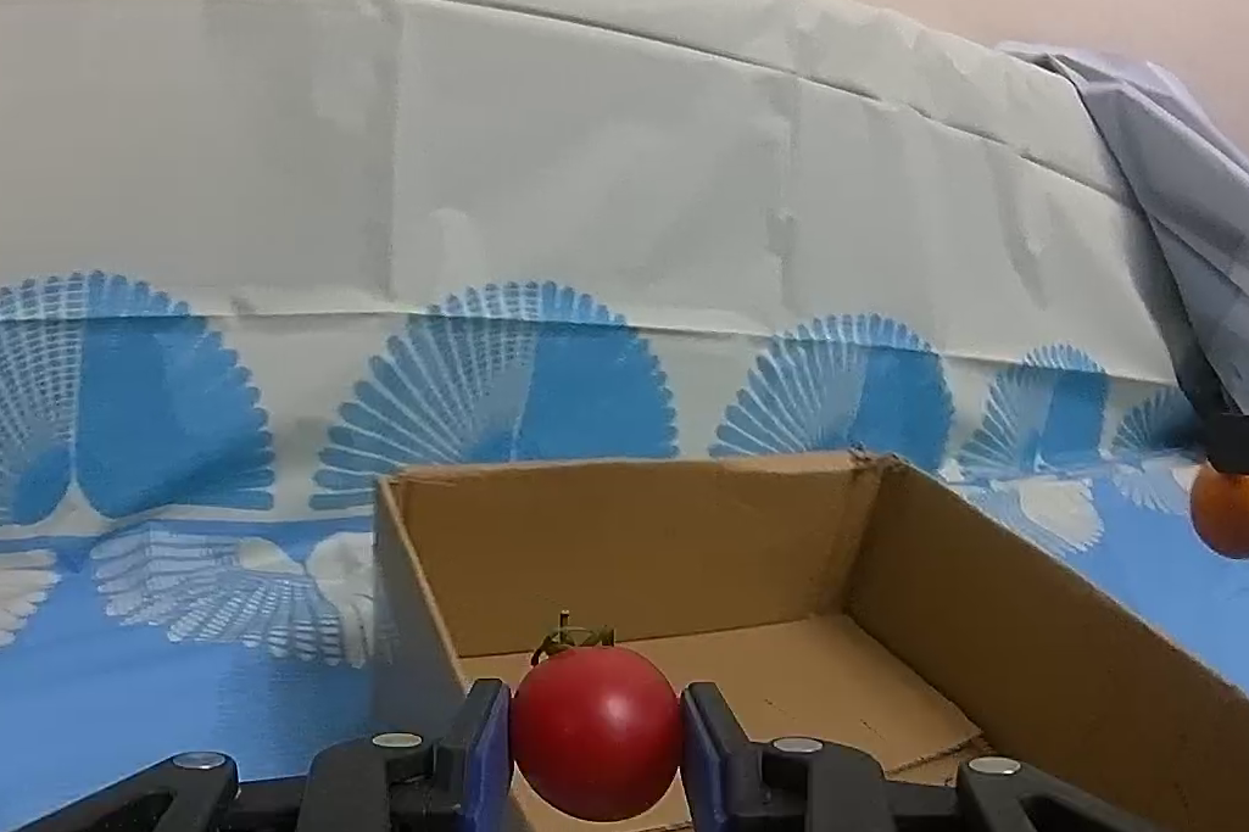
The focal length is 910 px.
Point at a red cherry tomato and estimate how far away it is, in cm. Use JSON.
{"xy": [596, 716], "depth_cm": 13.7}
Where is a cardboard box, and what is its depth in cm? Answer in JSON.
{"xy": [859, 607], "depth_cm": 51.3}
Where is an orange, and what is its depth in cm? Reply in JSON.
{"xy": [1238, 519], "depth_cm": 22.3}
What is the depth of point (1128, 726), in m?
0.340
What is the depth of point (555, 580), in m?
0.441
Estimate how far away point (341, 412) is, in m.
0.560
